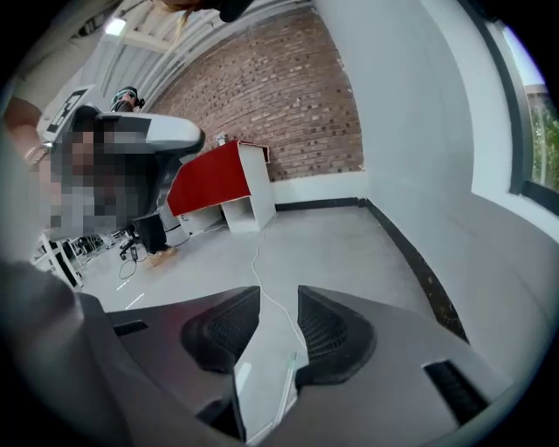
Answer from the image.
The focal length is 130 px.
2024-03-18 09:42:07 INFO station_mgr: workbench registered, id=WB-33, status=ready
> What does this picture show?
It shows a wide-angle view past a dark gripper's two jaws into a room with a pale floor, a brick wall and a red and white piece of furniture.
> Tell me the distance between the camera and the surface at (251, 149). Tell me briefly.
Roughly 101.1 centimeters.
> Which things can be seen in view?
Gripper jaws, floor, cable, brick wall, red and white furniture, window, person
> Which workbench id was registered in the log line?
WB-33
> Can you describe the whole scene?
A fisheye camera looks out over a gripper with two dark, ridged jaws in a room with a pale grey floor. A red and white piece of furniture stands near a brick wall, with a plain pale wall and part of a window on the right. On the left, a person is partly visible near a grey and white device, and a thin pale cable runs along the floor.
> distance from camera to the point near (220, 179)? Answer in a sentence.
It's about 93.6 centimeters away.
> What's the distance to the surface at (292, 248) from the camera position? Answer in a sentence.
The camera is 78.3 centimeters from the surface at (292, 248).
